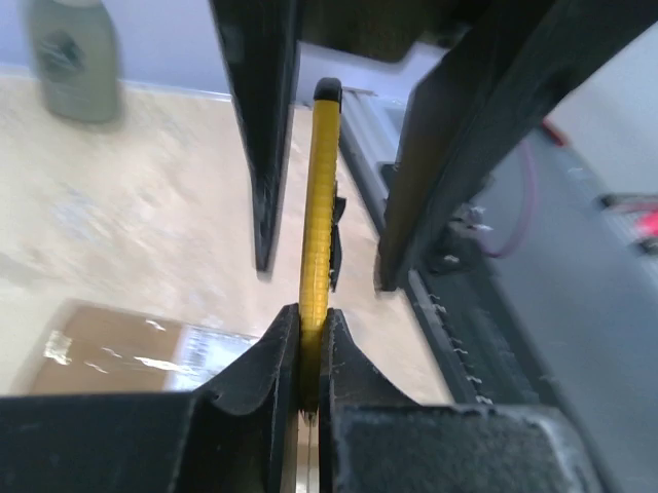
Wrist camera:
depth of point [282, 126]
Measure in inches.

roughly 3.8 inches

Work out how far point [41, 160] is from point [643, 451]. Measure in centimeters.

roughly 74.9 centimeters

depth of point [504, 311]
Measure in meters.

roughly 0.521 meters

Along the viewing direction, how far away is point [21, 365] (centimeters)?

roughly 30.7 centimeters

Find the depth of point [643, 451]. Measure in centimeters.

roughly 46.1 centimeters

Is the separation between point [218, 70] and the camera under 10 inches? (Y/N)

N

